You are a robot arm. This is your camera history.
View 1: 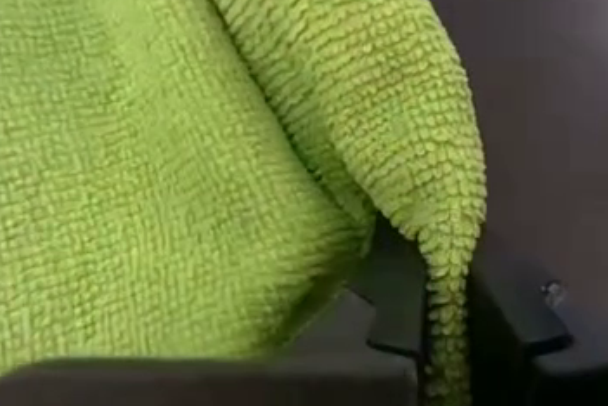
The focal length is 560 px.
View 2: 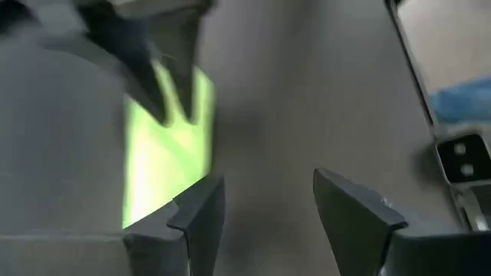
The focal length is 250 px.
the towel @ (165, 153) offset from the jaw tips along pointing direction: 90 mm.
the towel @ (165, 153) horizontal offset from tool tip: Left by 78 mm.
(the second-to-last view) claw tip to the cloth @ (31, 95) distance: 83 mm.
